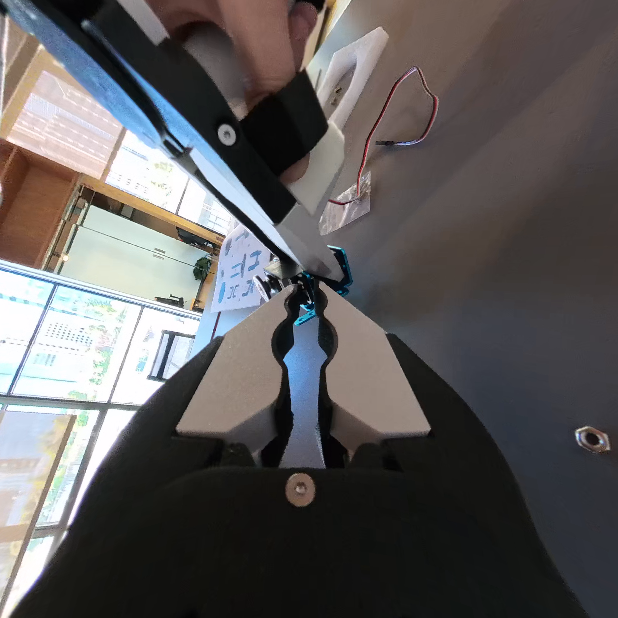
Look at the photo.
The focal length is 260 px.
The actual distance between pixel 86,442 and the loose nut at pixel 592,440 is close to 3895 mm.
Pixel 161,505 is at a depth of 48 mm.
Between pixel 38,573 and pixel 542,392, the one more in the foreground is pixel 542,392.
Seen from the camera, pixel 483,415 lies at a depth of 109 mm.
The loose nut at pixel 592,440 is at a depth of 83 mm.
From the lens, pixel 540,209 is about 113 mm away.
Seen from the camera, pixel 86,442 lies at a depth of 2762 mm.
